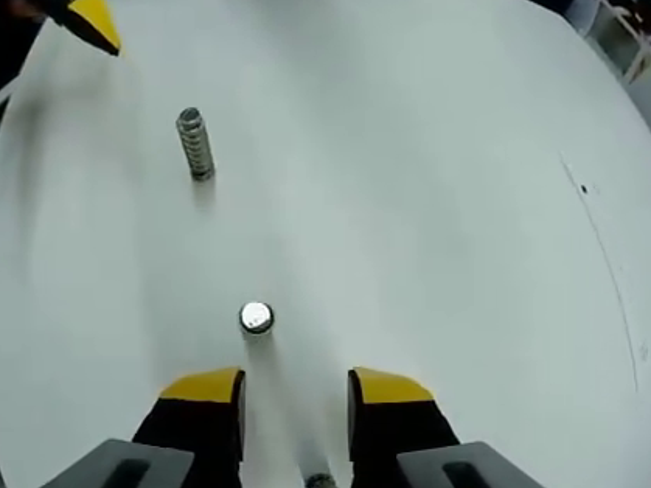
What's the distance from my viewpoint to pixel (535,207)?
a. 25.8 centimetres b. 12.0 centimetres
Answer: a. 25.8 centimetres
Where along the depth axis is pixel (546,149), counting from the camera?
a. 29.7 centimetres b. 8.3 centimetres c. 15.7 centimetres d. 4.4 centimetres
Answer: a. 29.7 centimetres
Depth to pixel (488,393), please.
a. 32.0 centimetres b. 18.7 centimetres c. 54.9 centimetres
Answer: b. 18.7 centimetres
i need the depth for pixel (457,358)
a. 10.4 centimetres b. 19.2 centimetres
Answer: b. 19.2 centimetres
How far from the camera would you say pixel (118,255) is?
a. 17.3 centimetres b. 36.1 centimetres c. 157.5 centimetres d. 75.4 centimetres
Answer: a. 17.3 centimetres
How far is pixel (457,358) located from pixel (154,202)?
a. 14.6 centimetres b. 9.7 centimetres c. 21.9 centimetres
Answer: c. 21.9 centimetres
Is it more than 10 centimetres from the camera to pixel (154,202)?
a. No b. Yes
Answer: b. Yes
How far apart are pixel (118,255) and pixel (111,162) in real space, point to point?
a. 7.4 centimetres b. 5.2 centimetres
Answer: a. 7.4 centimetres
